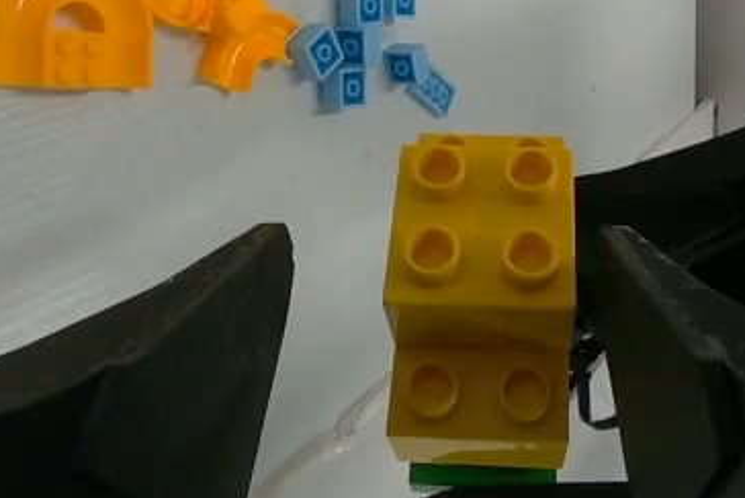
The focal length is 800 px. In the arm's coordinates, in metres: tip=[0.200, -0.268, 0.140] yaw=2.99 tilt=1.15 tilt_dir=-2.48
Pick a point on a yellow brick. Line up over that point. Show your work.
Yellow brick: pixel (465, 406)
Going straight down, the gripper lands at: (45, 169)
Error right in the image ≈ -0.008 m (measured in the arm's xy plane; from this camera angle, the point appears right of the landing spot)
Error up in the image ≈ -0.028 m
Image right, in the arm's axes = (cos(yaw), sin(yaw)) = (cos(2.99), sin(2.99)) = (-0.989, 0.151)
Image up, in the arm's axes = (-sin(yaw), cos(yaw)) = (-0.151, -0.989)
Move = error right · image right + error up · image up = -0.008 · (-0.989, 0.151) + (-0.028) · (-0.151, -0.989) = (0.012, 0.026) m
New position = tip + move = (0.200, -0.268) + (0.012, 0.026) = (0.212, -0.242) m
Length of the move = √(0.012² + 0.026²) = 0.029 m
Already lined up (within 0.02 m)? 0.029 ≥ 0.02, so no
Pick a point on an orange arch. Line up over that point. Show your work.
Orange arch: pixel (19, 48)
Going straight down, the gripper lands at: (45, 169)
Error right in the image ≈ -0.008 m
Error up in the image ≈ 0.034 m
Image right, in the arm's axes = (cos(yaw), sin(yaw)) = (cos(2.99), sin(2.99)) = (-0.989, 0.151)
Image up, in the arm's axes = (-sin(yaw), cos(yaw)) = (-0.151, -0.989)
Move = error right · image right + error up · image up = -0.008 · (-0.989, 0.151) + 0.034 · (-0.151, -0.989) = (0.003, -0.035) m
New position = tip + move = (0.200, -0.268) + (0.003, -0.035) = (0.203, -0.303) m
Length of the move = √(0.003² + (-0.035)²) = 0.035 m
Already lined up (within 0.02 m)? 0.035 ≥ 0.02, so no
